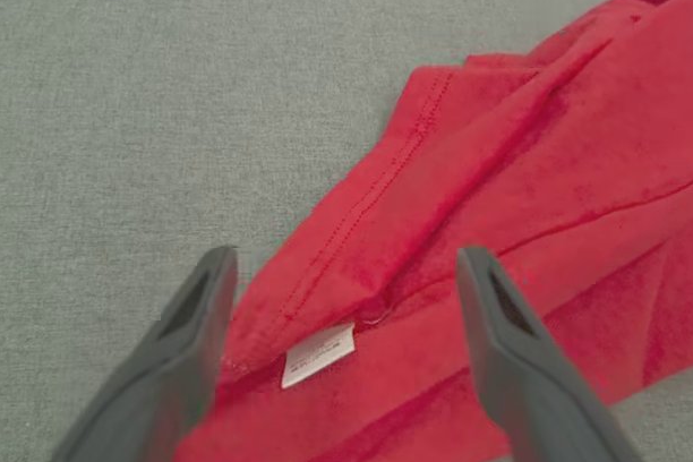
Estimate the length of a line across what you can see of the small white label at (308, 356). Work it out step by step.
Physical span: about 2.5 cm
Edges: (283, 371), (353, 332)
Span in the image = sqrt((353 - 283)^2 + (371 - 332)^2) = 80 px
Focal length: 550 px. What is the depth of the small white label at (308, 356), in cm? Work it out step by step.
Distance from the camera = focal length * physical span / span in the image = 550 * 2.5 / 80 = 17.2 cm
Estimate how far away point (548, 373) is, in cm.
7.5
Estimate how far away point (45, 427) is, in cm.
17.6
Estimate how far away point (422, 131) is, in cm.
23.5
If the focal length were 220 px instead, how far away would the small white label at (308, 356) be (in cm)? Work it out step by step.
Distance from the camera = focal length * physical span / span in the image = 220 * 2.5 / 80 = 6.9 cm
